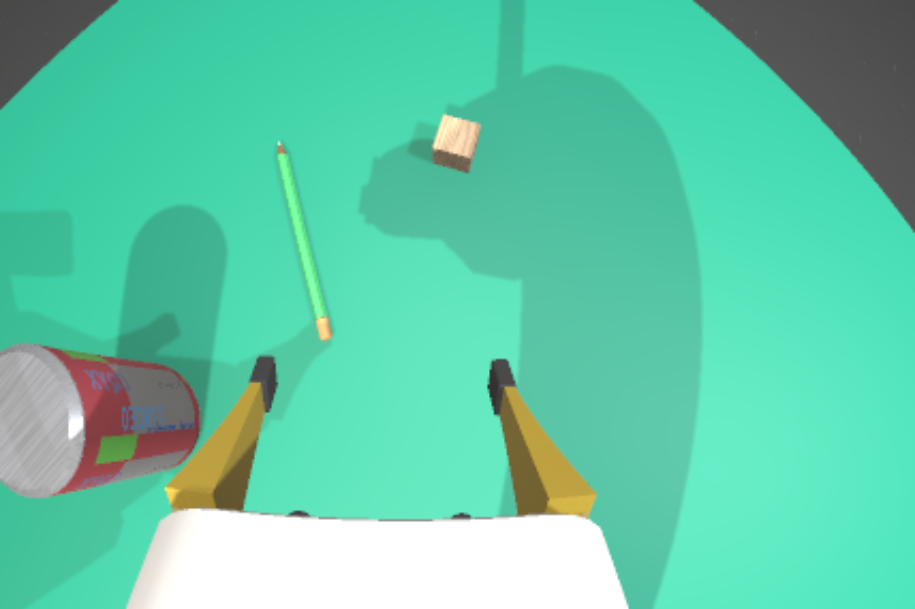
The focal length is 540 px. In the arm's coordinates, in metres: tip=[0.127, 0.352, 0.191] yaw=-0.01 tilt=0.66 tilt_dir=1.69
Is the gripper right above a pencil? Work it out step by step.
Pencil: at (304, 246)
Spot straight below the gripper: (403, 379)
Error right in the image ≈ -0.058 m
Error up in the image ≈ 0.073 m
Image right, in the arm's axes = (cos(yaw), sin(yaw)) = (cos(-0.01), sin(-0.01)) = (1.000, -0.010)
Image up, in the arm's axes = (-sin(yaw), cos(yaw)) = (0.010, 1.000)
Move = error right × image right + error up × image up = -0.058 × (1.000, -0.010) + 0.073 × (0.010, 1.000) = (-0.057, 0.074) m
Goal = tip + move = (0.127, 0.352) + (-0.057, 0.074) = (0.070, 0.426) m
Distance to move = √((-0.057)² + 0.074²) = 0.093 m
Lined up (within 0.02 m)? 0.093 ≥ 0.02, so no
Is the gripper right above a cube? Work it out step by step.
Cube: at (456, 144)
Spot straight below the gripper: (403, 379)
Error right in the image ≈ 0.030 m
Error up in the image ≈ 0.128 m
Image right, in the arm's axes = (cos(yaw), sin(yaw)) = (cos(-0.01), sin(-0.01)) = (1.000, -0.010)
Image up, in the arm's axes = (-sin(yaw), cos(yaw)) = (0.010, 1.000)
Move = error right × image right + error up × image up = 0.030 × (1.000, -0.010) + 0.128 × (0.010, 1.000) = (0.031, 0.128) m
Goal = tip + move = (0.127, 0.352) + (0.031, 0.128) = (0.158, 0.480) m
Distance to move = √(0.031² + 0.128²) = 0.132 m
Lined up (within 0.02 m)? 0.132 ≥ 0.02, so no
